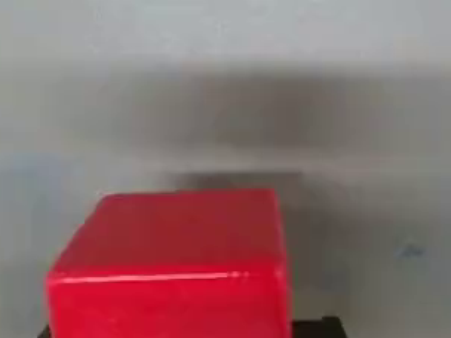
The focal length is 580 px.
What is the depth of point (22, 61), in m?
0.219
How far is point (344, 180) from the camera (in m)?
0.219
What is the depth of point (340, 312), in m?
0.229
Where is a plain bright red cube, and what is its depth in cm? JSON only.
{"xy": [169, 297], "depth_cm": 10.9}
